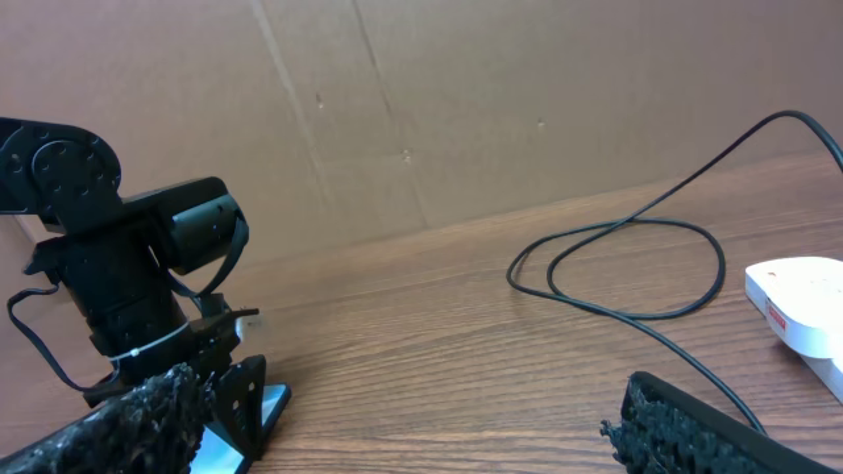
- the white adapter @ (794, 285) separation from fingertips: 13.0 inches
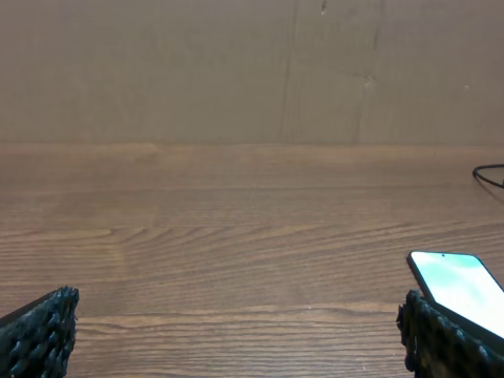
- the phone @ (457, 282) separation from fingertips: 12.6 inches
